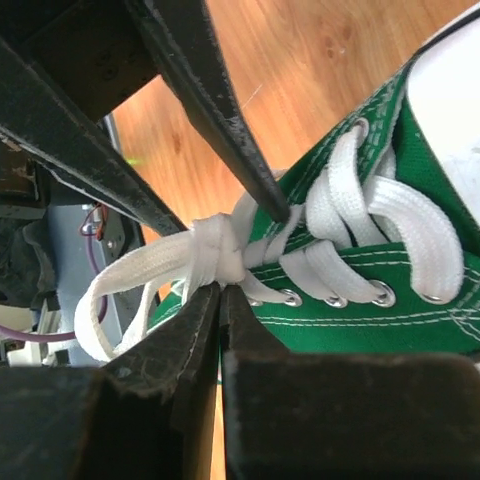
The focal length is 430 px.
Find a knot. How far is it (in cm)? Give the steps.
Position in the image: (215, 265)
Opposite edges: (194, 221), (214, 281)
Size in the image = sqrt((214 - 194)^2 + (281 - 221)^2) = 63 px
Actual size: about 2.1 cm
Distance = focal length * actual size / size in the image = 430 * 2.1 / 63 = 14.3 cm
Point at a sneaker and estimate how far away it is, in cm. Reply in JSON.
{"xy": [468, 244], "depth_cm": 10.1}
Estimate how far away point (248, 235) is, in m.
0.157
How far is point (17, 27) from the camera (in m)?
0.117
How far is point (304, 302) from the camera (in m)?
0.148
